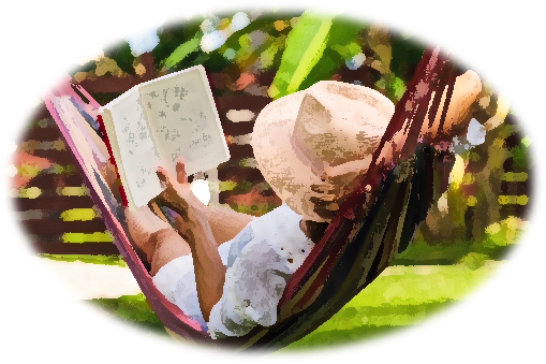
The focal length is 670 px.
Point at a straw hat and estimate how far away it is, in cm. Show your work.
Location: (316, 137)
Edges: (263, 175), (379, 93)
Size in the image = sqrt((379 - 263)^2 + (175 - 93)^2) = 142 px
Actual size ≈ 28.0 cm
Depth = focal length * actual size / size in the image = 670 * 28.0 / 142 = 132.1 cm
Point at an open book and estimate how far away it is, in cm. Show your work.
Location: (163, 131)
Edges: (119, 177), (208, 82)
Size in the image = sqrt((208 - 119)^2 + (177 - 82)^2) = 130 px
Actual size ≈ 26.8 cm
Depth = focal length * actual size / size in the image = 670 * 26.8 / 130 = 138.1 cm
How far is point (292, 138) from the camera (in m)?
1.330
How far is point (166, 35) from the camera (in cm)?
163.4
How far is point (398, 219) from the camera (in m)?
1.300
